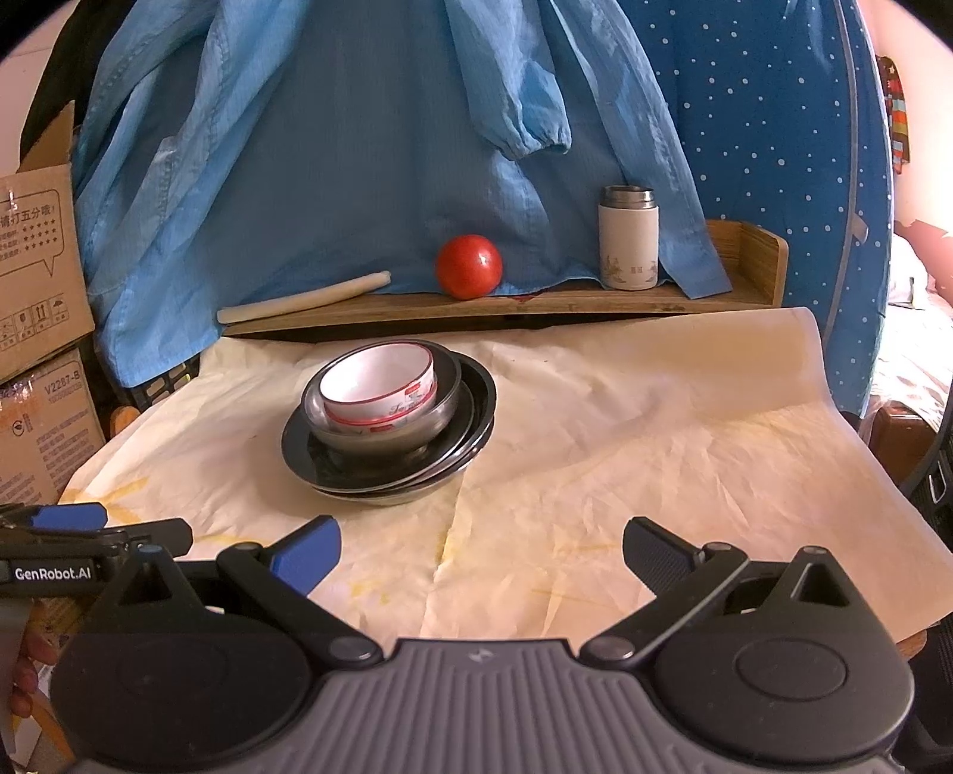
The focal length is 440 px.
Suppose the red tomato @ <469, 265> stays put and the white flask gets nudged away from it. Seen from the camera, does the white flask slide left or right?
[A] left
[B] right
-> B
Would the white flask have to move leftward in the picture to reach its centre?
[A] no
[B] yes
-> B
